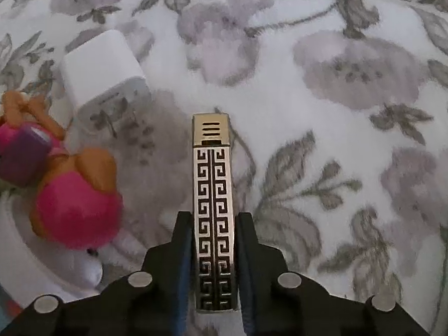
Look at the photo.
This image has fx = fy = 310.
(1) If the silver lighter @ (211,187) were shoved sideways into the white wall charger @ (107,82), which side of the silver lighter @ (211,187) would take the hit, left or right, as the camera sees it?
Solution: left
(2) From the camera's view, the space between the white wall charger @ (107,82) and the silver lighter @ (211,187) lies on which side of the white wall charger @ (107,82), left or right?
Solution: right
(3) Scanning this photo from bottom to top, which of the white wall charger @ (107,82) or the silver lighter @ (211,187) do you reach last?
Solution: the white wall charger
